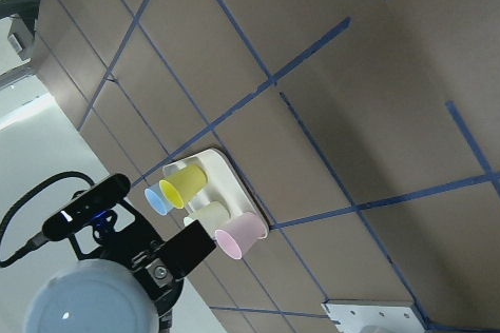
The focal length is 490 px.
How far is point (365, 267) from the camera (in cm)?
86.6
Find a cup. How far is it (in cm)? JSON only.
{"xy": [236, 237], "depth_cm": 98.1}
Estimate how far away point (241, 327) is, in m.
1.53
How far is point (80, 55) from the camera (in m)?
1.15
